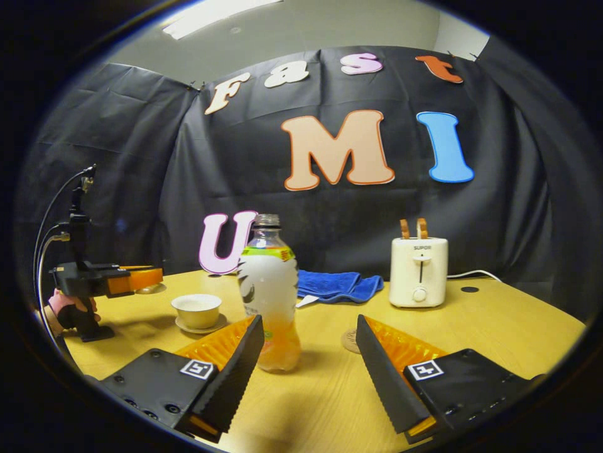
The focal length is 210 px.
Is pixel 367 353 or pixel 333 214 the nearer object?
pixel 367 353

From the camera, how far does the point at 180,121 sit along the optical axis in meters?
1.063

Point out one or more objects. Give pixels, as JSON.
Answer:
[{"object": "water bottle", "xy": [268, 292]}, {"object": "worktop", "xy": [478, 327]}]

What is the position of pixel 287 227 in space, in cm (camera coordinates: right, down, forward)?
(-5.5, 0.4, 78.2)

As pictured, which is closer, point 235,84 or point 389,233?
point 389,233

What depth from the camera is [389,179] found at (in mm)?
639

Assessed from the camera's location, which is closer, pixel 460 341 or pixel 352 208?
pixel 460 341

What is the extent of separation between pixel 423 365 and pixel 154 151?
1.458 meters

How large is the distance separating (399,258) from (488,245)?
1.662 feet

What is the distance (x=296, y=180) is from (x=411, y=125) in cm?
51.3

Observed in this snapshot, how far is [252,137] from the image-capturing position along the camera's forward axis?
80.4 cm

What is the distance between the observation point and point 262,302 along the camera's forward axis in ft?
0.587

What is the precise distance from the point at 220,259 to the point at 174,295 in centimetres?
37.1

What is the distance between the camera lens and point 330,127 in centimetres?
66.8

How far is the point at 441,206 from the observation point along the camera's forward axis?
23.41 inches

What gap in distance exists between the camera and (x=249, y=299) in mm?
181

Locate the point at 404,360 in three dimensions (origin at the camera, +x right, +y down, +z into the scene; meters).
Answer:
(0.052, 0.079, 0.073)

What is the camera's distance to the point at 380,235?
26.36 inches
